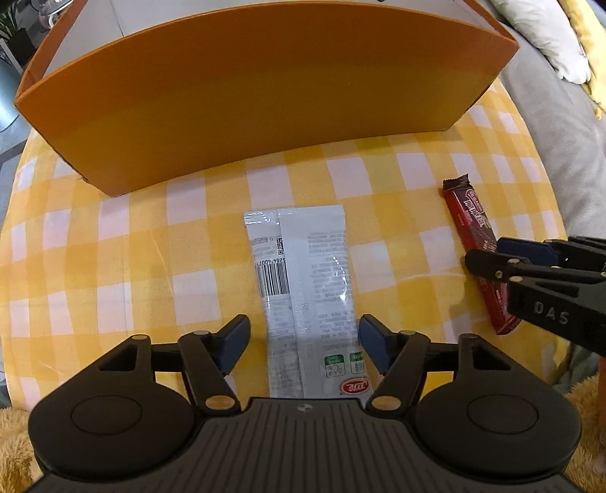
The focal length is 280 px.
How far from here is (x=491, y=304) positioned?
174mm

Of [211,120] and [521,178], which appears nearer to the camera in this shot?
[211,120]

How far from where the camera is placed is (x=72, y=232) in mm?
156

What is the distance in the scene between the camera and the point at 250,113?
14.0 cm

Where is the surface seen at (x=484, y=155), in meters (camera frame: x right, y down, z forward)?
(0.170, -0.093, 0.217)

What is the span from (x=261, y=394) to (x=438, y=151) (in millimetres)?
227

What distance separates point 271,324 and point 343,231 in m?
0.074

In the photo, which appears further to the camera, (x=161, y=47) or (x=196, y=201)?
(x=196, y=201)

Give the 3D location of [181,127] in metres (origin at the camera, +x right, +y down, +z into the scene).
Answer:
(-0.066, -0.068, 0.131)

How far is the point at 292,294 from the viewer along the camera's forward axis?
0.550ft

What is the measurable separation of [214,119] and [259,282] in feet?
0.320

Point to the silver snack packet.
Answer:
(306, 288)

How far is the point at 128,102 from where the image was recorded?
9.8cm

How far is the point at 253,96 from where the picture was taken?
12.8 cm

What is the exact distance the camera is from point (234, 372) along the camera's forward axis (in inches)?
6.11

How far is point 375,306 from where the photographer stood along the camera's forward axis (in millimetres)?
174

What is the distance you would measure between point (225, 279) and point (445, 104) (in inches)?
7.94

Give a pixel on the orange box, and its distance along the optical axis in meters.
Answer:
(264,87), 0.124 meters

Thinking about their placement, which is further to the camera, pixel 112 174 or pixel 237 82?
pixel 112 174

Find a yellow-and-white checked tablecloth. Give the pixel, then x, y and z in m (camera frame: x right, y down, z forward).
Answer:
(159, 242), at (-0.094, -0.007, 0.165)
